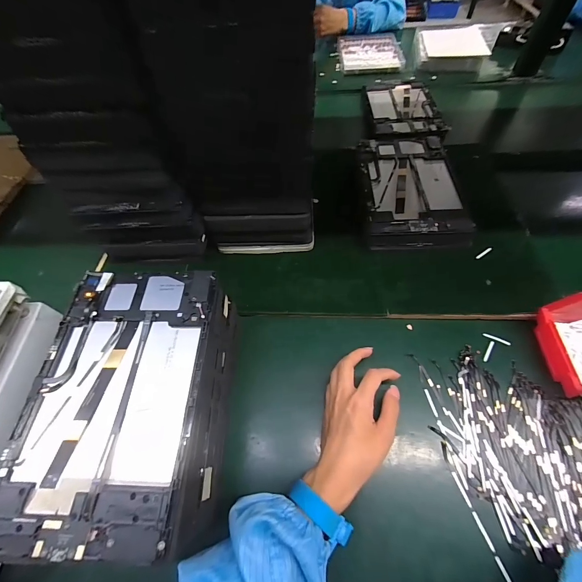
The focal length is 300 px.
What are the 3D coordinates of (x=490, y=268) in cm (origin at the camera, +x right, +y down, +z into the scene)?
(29.9, -3.3, 45.1)

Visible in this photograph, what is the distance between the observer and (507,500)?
1.008ft

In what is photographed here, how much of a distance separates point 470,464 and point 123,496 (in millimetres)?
336

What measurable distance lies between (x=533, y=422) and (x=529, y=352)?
9.0 cm

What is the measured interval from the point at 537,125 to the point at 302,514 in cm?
149.4

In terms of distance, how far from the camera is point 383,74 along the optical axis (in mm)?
855

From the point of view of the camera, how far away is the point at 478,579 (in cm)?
27.9

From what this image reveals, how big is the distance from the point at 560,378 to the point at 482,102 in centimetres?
84.1

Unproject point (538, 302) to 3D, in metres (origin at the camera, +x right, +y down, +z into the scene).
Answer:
(0.356, 0.017, 0.435)

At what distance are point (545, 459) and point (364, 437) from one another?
20.3cm

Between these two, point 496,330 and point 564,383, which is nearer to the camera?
point 564,383

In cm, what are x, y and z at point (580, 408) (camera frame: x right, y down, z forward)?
(33.4, 13.6, 34.8)

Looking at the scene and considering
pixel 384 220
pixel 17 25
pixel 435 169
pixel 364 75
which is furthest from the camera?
pixel 364 75

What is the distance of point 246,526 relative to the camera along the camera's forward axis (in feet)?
0.84

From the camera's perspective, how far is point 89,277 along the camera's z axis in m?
0.33

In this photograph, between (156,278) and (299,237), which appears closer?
(156,278)

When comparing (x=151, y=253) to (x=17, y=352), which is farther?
(x=151, y=253)

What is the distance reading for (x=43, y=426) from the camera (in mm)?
259

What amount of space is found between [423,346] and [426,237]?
17.9cm

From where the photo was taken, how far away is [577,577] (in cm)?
23.0

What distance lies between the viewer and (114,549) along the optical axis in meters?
0.21

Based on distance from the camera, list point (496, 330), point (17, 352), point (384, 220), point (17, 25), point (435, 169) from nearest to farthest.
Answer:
point (17, 25) < point (17, 352) < point (496, 330) < point (384, 220) < point (435, 169)

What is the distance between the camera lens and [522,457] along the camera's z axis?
0.33 meters
